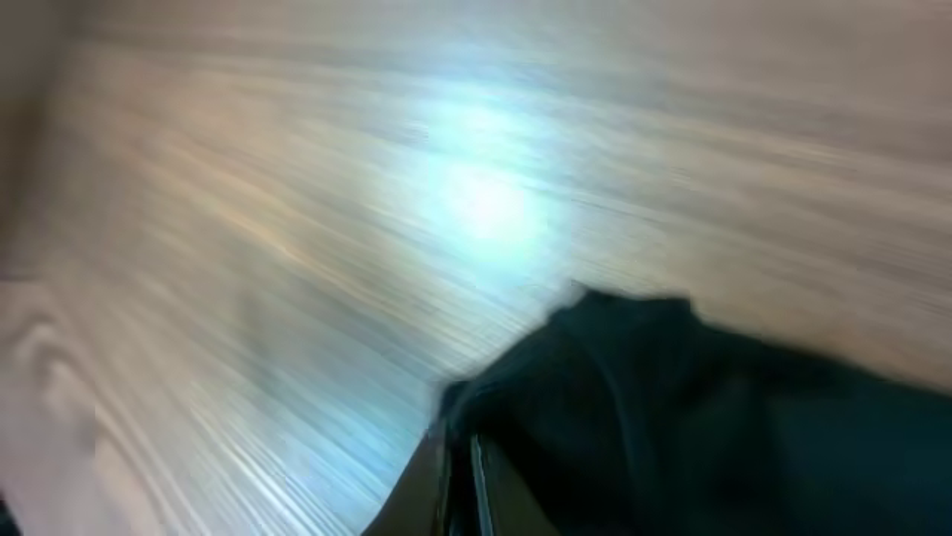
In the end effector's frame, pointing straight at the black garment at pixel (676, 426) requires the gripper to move down.
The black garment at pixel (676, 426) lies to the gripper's right.
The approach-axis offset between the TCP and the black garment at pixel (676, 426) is 8.0 cm.
